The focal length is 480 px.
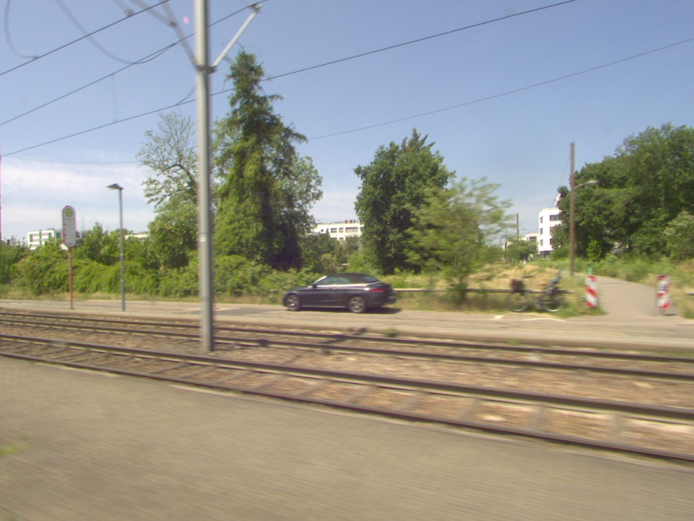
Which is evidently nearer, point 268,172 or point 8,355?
point 8,355

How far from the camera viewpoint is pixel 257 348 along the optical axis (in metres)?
9.81

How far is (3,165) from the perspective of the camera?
1446 inches

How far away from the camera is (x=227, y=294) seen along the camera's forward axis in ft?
76.4

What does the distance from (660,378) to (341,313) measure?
39.6ft

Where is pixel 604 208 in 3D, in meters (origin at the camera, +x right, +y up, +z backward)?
(34.79, 6.75, -69.34)

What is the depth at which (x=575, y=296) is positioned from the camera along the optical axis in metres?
18.2

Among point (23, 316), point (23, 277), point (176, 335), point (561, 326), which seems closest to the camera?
point (176, 335)

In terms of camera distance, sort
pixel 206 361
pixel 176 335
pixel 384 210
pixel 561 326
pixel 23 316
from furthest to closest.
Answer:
pixel 384 210 > pixel 23 316 > pixel 561 326 > pixel 176 335 > pixel 206 361

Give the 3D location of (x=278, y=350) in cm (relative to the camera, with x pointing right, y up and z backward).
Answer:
(-137, -172, -949)

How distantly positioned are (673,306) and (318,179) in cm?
2638

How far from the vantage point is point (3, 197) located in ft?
120

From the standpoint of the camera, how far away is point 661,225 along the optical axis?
54447mm

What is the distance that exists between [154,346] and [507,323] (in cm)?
965

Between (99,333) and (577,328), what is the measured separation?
12.5 metres

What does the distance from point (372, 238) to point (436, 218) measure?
106ft

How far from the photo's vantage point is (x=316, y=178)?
130 ft

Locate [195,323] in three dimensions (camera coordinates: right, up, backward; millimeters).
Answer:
(-4376, -1739, -13440)

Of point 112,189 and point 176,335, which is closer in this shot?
point 176,335

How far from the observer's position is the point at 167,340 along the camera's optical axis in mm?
10842

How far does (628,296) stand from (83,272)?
1182 inches

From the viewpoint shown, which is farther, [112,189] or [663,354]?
[112,189]

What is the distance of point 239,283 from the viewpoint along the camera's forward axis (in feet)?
75.6
